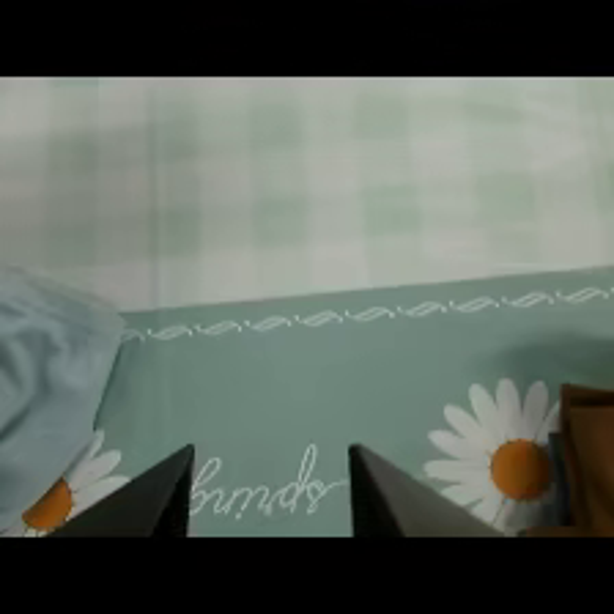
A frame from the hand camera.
How far off is pixel <404, 492> from whoever took this picture (cm)? Digits only.
15.6

What's the distance to pixel <593, 294> from the camera position (cm)? Digits only.
42.7

Can you tell if pixel <574, 280> is more than 29 centimeters away from the camera?
Yes

Give me the depth of pixel <365, 494>. Report lengths in cm. Digits only.
17.5

what is distance of pixel <217, 135> to the camera
Report lengths in cm. Digits only.
49.6

Estimate the true distance between pixel <404, 492> and pixel <593, 294>. Report lengths in cm. Digits only.
33.6

depth check: pixel <97, 259> vs pixel <544, 459>, which is farther
pixel <97, 259>

